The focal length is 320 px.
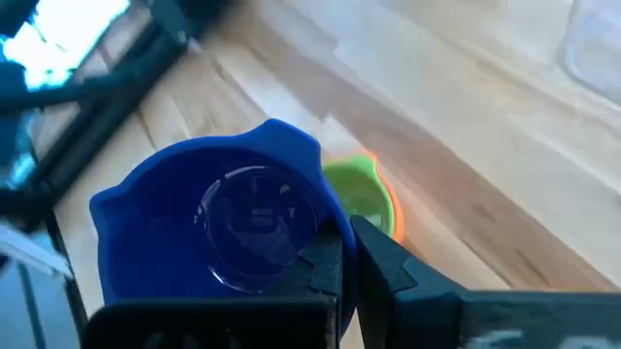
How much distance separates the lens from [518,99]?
0.751ft

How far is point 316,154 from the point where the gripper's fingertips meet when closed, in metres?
0.037

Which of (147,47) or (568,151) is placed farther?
(147,47)

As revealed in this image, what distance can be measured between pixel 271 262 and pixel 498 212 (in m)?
0.171

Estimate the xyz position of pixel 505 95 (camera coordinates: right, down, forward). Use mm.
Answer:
(141, -60, 233)

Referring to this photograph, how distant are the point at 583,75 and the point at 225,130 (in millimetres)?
310

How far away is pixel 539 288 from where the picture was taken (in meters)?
0.199

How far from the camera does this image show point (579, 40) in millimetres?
221

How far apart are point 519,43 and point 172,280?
0.915 ft

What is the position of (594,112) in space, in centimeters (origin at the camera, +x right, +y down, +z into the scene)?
(18.6, -4.2, 20.8)

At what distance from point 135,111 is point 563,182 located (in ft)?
1.522

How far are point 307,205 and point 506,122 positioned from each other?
18.5cm

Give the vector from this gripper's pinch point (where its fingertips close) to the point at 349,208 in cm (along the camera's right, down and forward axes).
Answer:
(1.3, 0.5, 11.1)

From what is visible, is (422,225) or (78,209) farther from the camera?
(78,209)

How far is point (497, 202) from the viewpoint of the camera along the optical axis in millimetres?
220

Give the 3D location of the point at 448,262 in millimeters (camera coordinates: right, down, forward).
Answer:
(95, 62, 224)

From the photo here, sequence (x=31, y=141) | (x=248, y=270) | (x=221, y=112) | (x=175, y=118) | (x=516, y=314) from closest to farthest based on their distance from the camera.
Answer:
(x=516, y=314)
(x=248, y=270)
(x=221, y=112)
(x=175, y=118)
(x=31, y=141)

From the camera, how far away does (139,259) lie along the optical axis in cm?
10.3

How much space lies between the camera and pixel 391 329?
2.42 inches

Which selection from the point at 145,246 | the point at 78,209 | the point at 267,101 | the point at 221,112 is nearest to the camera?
the point at 145,246

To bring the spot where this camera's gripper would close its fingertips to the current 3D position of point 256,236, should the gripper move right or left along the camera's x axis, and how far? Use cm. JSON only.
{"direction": "left", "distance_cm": 3.5}

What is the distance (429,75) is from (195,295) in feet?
0.782

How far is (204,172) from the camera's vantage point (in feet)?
0.371

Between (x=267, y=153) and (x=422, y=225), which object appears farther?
(x=422, y=225)

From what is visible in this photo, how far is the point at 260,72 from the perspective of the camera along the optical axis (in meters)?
0.339

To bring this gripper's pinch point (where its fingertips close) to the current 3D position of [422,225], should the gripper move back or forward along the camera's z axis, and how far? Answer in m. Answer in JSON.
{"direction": "forward", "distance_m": 0.127}

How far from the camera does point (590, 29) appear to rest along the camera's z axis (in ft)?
0.721
